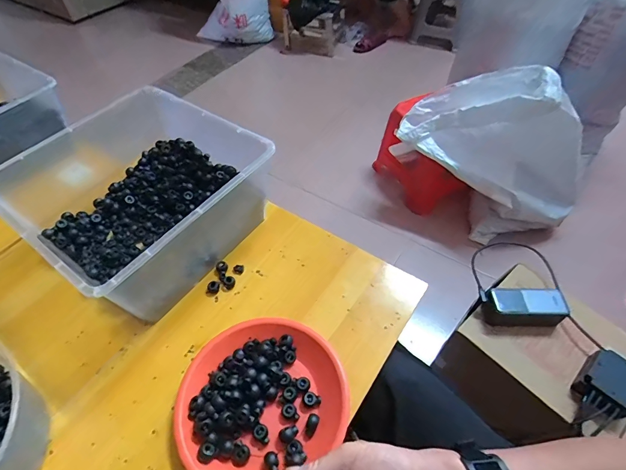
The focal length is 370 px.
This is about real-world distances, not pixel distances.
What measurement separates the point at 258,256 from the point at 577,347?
0.580 meters

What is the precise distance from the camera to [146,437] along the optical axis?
0.427 meters

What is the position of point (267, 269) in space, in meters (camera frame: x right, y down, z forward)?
(-0.070, 0.053, 0.558)

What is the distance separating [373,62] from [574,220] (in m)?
1.077

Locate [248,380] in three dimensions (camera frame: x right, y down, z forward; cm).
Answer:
(-7.6, 17.1, 43.1)

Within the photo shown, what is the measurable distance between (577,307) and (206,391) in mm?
675

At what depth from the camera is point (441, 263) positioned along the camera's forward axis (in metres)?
1.101

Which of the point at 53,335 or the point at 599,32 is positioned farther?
the point at 599,32

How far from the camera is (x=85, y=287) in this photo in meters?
0.386

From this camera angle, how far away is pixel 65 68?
2.253 meters

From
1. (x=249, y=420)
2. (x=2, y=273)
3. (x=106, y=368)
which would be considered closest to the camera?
(x=249, y=420)

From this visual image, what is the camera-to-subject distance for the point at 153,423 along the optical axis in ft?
1.430

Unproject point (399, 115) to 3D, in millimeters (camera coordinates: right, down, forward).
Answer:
(261, -361, 1110)

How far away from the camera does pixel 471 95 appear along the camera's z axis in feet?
3.061

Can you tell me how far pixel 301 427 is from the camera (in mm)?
419

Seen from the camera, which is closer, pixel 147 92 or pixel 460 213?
pixel 147 92

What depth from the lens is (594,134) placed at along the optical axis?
3.672 ft

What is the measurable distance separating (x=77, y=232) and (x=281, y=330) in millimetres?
360

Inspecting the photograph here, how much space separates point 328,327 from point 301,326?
49mm

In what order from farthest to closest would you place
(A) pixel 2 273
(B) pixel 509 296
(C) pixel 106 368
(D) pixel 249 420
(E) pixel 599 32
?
1. (E) pixel 599 32
2. (B) pixel 509 296
3. (A) pixel 2 273
4. (C) pixel 106 368
5. (D) pixel 249 420

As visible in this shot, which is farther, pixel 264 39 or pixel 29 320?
pixel 264 39

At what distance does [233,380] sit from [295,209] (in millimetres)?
870

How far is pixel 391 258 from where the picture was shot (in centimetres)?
118.6
